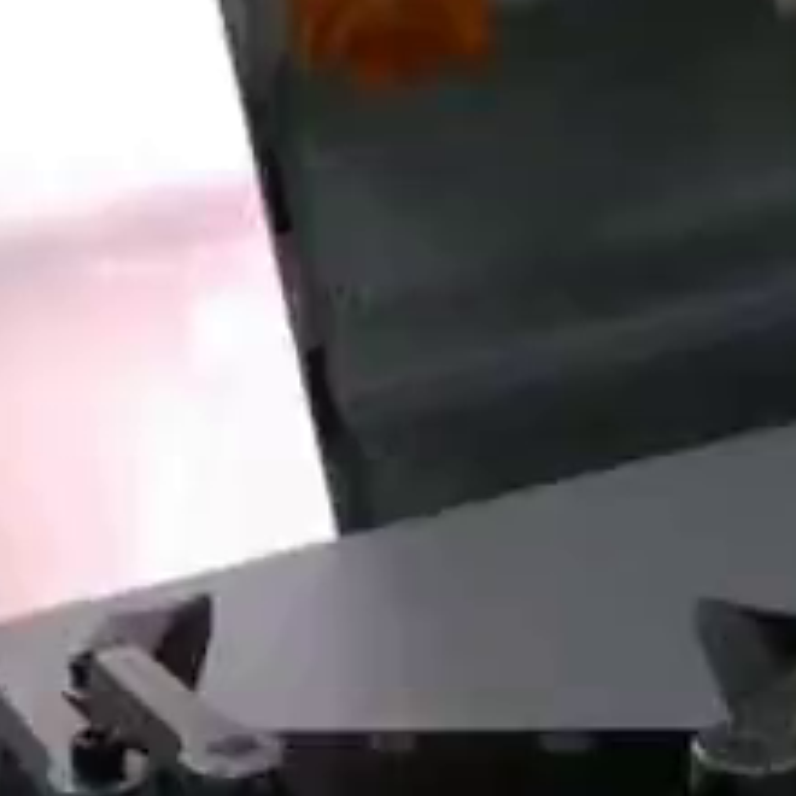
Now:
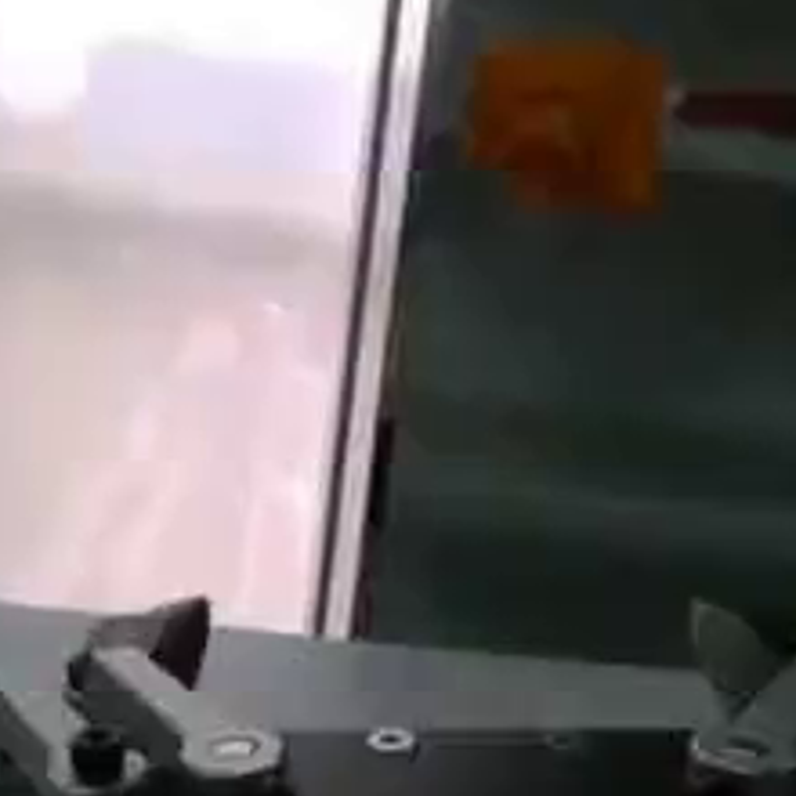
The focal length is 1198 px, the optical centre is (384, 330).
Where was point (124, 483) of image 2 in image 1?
[130, 484]
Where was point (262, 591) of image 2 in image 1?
[295, 538]
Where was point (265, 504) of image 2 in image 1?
[268, 457]
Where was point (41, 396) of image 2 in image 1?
[23, 432]
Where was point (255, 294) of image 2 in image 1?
[179, 272]
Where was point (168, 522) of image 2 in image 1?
[184, 506]
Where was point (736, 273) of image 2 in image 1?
[621, 82]
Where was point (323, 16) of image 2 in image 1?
out of view
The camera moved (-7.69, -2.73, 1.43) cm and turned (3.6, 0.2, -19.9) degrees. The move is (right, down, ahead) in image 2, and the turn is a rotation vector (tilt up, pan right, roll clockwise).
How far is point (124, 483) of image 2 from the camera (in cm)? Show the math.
Match in image 1: (130, 484)
Lens distortion: small
With the camera's turn undone = (130, 484) rotated by (-3.6, -0.2, 19.9) degrees = (73, 462)
Parallax in x = 73 - 124 = -51 px
Pixels from centre = 73 - 384 = -311 px
Depth = (focal length * move right - pixels from centre * move ahead) / parallax = (1198 * (-7.69) - (-311) * 1.43) / (-51) = (-9212.62 - (-444.73)) / (-51) = -8767.89 / (-51) = 171.9 cm
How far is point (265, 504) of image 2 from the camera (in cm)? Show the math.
Match in image 1: (268, 457)
Lens distortion: small
With the camera's turn undone = (268, 457) rotated by (-3.6, -0.2, 19.9) degrees = (213, 484)
Parallax in x = 213 - 265 = -52 px
Pixels from centre = 213 - 384 = -171 px
Depth = (focal length * move right - pixels from centre * move ahead) / parallax = (1198 * (-7.69) - (-171) * 1.43) / (-52) = (-9212.62 - (-244.53)) / (-52) = -8968.09 / (-52) = 172.5 cm
